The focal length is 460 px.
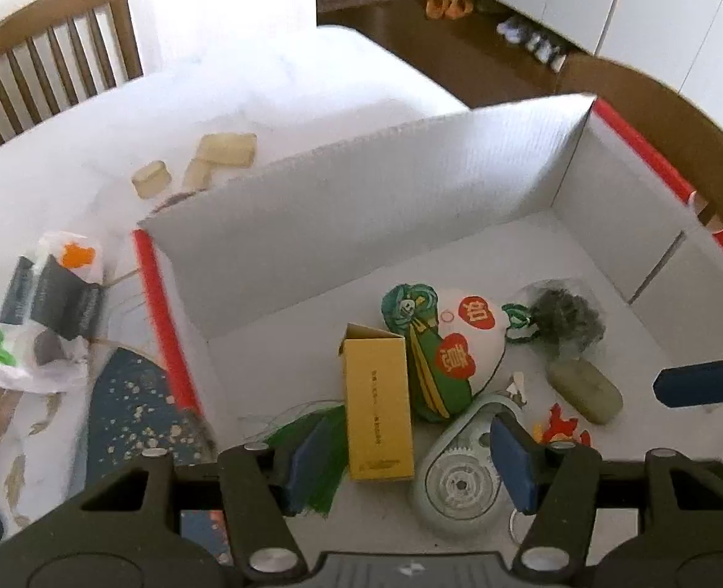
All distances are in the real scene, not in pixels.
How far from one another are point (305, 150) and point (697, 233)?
0.300 m

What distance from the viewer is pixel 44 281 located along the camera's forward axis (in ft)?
0.813

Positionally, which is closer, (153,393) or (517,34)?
(153,393)

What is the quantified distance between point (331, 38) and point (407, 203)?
343mm

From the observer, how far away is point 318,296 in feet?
0.952

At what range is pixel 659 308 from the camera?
0.853 ft

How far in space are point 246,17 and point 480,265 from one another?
113.5 cm

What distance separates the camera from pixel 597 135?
260 mm

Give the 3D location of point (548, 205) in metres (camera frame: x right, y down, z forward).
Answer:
(0.142, -0.069, 0.330)

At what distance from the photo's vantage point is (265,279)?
0.840ft

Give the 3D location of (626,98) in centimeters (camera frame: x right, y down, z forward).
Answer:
(31.1, -24.1, 45.7)

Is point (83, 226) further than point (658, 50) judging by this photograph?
No

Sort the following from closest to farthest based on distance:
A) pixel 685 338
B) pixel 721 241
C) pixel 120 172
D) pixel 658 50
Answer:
pixel 721 241 → pixel 685 338 → pixel 120 172 → pixel 658 50

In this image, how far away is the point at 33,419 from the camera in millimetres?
246

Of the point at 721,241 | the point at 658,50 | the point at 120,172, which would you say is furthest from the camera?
the point at 658,50

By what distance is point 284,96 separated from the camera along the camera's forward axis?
16.53 inches

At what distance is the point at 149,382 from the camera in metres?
0.263

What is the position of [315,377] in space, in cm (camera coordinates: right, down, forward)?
(-2.7, 4.7, 26.1)

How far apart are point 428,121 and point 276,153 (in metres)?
0.184

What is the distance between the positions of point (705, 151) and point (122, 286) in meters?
0.582

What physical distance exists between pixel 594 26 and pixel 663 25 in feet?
1.149

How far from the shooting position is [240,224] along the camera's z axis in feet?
0.714

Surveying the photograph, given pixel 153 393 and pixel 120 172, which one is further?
pixel 120 172
